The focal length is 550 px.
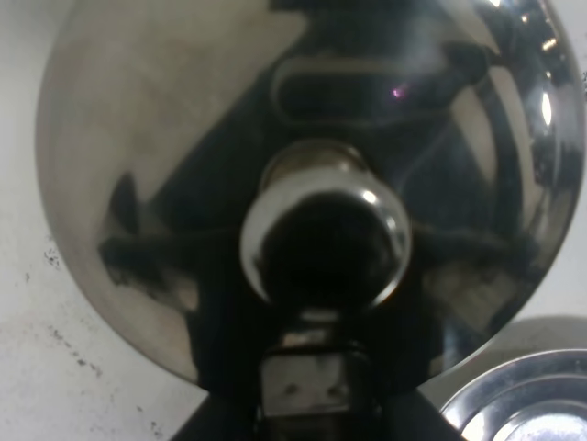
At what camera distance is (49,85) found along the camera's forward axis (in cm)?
16.4

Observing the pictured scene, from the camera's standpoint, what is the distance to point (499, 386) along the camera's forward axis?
0.594ft

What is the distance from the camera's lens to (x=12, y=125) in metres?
0.17

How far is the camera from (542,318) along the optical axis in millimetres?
181

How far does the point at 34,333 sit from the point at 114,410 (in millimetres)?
39

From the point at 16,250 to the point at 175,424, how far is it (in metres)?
0.08

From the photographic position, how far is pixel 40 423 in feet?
0.68

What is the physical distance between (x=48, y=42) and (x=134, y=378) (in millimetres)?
113

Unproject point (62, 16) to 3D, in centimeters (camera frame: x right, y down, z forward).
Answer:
(-6.9, -6.0, 16.4)

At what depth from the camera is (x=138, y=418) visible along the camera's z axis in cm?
20.2

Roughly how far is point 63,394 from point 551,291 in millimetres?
171

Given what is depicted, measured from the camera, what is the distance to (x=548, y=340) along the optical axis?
18.3 centimetres

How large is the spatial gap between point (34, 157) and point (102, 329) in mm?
61

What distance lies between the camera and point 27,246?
0.613 feet

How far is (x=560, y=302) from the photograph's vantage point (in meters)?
0.18

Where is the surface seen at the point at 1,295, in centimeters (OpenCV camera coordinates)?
(-10.2, 2.5, 19.3)

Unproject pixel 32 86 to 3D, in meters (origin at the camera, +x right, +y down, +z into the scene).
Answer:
(-0.081, -0.042, 0.171)
